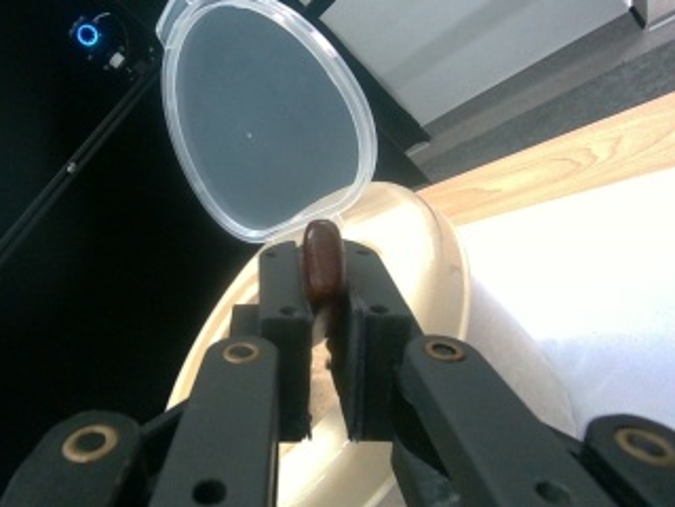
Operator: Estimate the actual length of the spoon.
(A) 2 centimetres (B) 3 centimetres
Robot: (A) 2 centimetres
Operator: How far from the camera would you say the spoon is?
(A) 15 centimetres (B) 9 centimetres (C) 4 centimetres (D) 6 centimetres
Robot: (B) 9 centimetres
